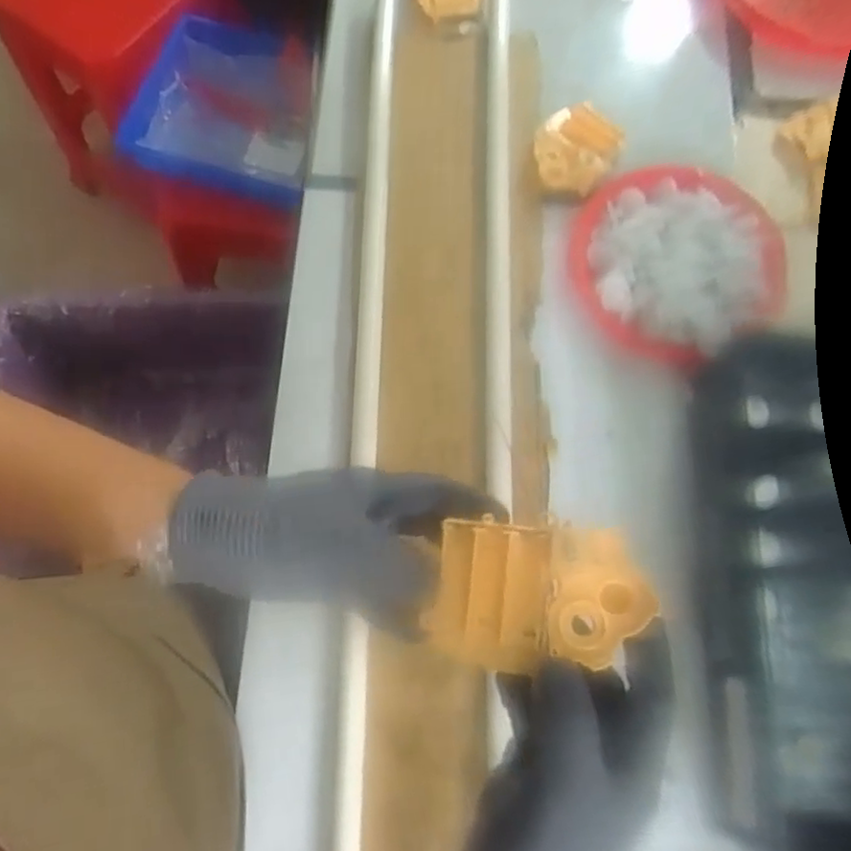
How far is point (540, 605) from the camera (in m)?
0.292
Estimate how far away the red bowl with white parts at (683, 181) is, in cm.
56.5
